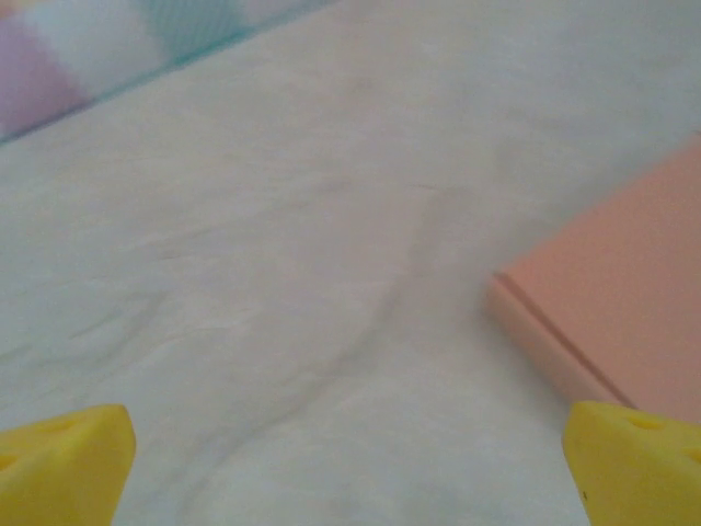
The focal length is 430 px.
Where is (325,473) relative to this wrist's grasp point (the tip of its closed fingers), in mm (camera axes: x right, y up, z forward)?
(-10, -72, 126)

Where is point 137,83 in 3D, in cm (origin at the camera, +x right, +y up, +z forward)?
(-20.3, 17.8, 41.9)

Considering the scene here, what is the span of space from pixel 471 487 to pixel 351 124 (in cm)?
26.0

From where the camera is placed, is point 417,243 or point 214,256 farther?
point 214,256

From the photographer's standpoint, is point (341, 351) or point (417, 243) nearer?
point (341, 351)

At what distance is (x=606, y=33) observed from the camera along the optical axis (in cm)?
34.2

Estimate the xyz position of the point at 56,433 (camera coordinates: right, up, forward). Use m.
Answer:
(-0.052, -0.030, 0.077)

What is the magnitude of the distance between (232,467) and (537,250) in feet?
0.64

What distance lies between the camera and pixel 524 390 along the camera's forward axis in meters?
0.22

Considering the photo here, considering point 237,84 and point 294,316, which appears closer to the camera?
point 294,316

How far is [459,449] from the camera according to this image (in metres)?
0.21

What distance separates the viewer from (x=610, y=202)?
0.22m

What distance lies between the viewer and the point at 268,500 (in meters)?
0.22

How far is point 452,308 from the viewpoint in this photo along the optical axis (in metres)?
0.25

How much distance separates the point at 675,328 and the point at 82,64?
1.636 feet

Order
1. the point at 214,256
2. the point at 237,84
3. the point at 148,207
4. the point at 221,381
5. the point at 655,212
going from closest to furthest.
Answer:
the point at 655,212
the point at 221,381
the point at 214,256
the point at 148,207
the point at 237,84

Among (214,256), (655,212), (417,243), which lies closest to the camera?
(655,212)

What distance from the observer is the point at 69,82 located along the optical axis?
41.0 centimetres

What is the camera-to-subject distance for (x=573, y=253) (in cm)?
21.1

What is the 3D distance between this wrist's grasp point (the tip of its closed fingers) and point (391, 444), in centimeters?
14.2

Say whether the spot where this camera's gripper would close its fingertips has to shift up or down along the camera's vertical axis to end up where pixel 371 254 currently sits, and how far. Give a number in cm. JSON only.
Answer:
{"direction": "up", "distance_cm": 4.1}

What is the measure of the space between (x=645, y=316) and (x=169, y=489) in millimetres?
252

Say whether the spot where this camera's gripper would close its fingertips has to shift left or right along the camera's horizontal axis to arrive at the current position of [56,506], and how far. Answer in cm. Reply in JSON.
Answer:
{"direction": "left", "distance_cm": 4.9}

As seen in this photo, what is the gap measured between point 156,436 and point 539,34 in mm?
410

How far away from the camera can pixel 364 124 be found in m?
0.34

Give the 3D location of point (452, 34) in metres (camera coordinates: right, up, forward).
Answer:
(0.095, 0.200, 0.372)

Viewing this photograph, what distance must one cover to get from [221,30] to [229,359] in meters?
0.35
